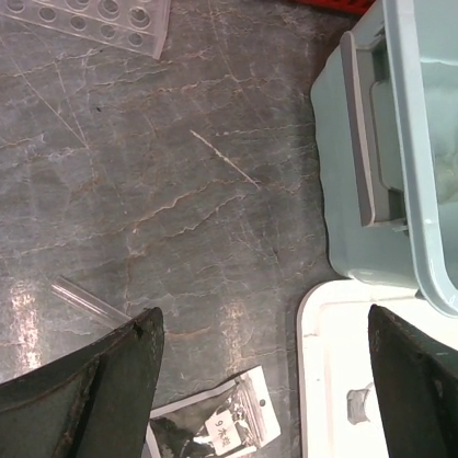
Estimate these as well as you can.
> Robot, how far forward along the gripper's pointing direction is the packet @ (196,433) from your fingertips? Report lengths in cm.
I'd say 2.8 centimeters.
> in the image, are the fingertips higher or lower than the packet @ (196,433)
The fingertips are higher in the image.
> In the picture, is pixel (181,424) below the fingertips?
Yes.
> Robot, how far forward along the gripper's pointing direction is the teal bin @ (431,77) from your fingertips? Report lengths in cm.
I'd say 29.4 centimeters.
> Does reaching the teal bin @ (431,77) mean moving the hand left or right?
For the teal bin @ (431,77), it's right.
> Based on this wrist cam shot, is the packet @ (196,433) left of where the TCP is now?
Yes
